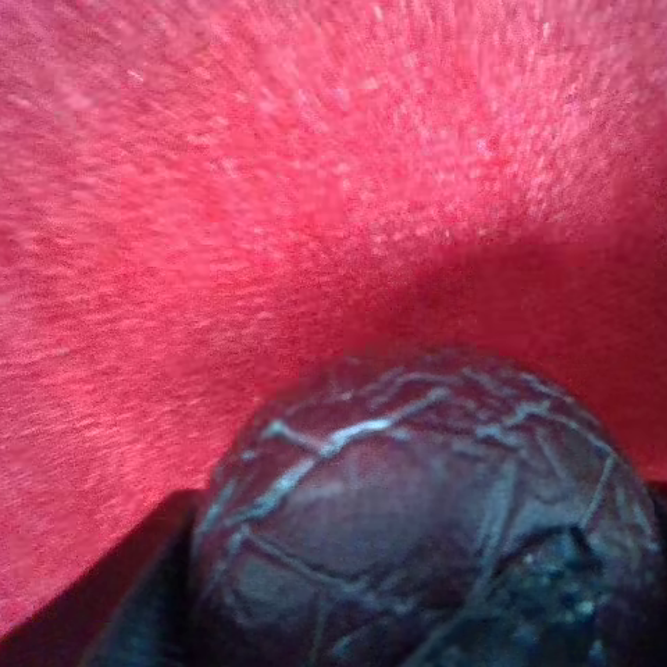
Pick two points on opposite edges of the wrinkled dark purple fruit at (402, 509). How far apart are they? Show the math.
Real size ≈ 5.1 cm
Opposite edges: (202, 509), (652, 509)
Size in pixels = 652 − 202 = 450 px
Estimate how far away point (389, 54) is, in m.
0.132
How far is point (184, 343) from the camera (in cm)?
14.8
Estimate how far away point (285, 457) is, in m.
0.089
